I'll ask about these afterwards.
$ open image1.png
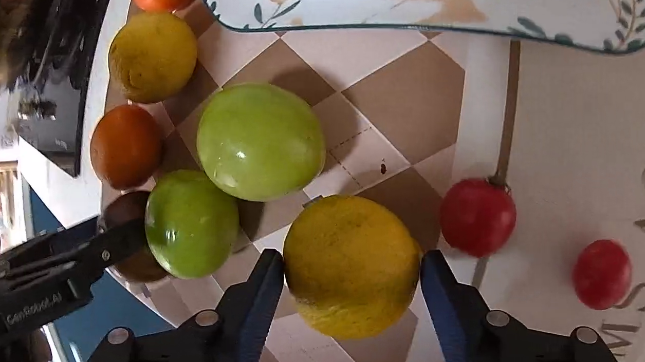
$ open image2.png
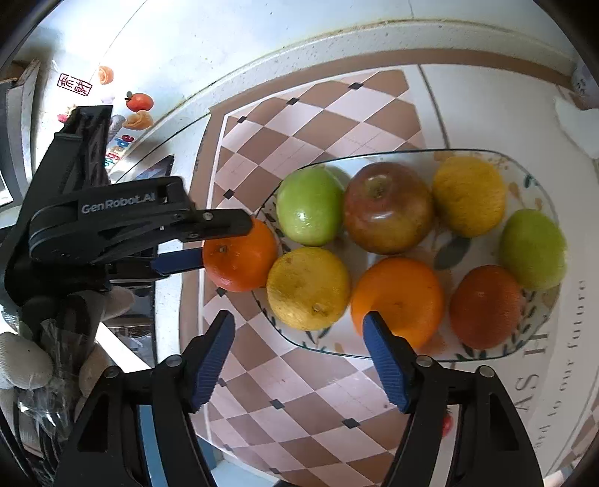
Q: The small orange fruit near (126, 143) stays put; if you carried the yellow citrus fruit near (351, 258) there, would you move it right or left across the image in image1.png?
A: left
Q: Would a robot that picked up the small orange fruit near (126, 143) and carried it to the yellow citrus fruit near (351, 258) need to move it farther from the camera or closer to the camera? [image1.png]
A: closer
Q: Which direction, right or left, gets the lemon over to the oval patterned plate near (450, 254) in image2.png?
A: right
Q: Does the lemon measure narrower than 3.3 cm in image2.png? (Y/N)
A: N
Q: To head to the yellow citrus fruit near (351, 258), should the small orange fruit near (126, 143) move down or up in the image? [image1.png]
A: down
